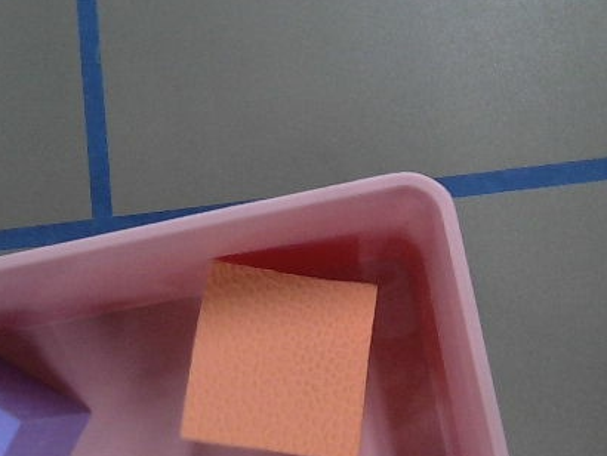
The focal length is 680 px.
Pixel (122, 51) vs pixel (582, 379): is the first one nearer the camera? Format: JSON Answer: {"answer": false}
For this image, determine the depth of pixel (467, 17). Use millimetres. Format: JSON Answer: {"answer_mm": 317}
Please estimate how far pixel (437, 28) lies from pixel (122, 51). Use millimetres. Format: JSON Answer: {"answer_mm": 151}
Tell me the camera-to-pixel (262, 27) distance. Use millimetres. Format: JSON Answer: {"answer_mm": 328}
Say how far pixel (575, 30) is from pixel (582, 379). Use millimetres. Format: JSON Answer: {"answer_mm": 155}
